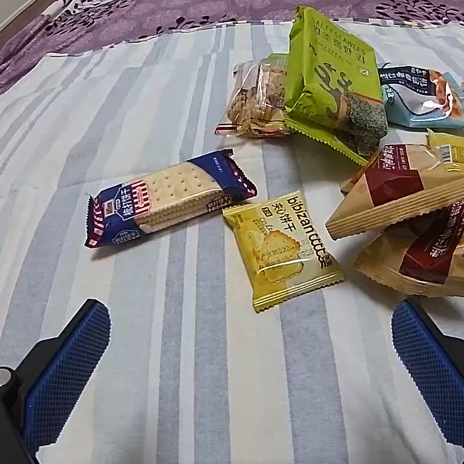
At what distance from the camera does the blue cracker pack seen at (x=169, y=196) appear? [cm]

23.8 centimetres.

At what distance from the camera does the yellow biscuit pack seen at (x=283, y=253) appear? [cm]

20.8 centimetres.

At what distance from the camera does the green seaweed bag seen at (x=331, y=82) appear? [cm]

24.3 centimetres.

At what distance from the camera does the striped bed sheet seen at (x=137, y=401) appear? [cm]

16.5 centimetres.

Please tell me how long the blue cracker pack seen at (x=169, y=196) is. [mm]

117 millimetres.

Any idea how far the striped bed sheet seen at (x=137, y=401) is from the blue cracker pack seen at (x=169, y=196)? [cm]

13.6 centimetres.

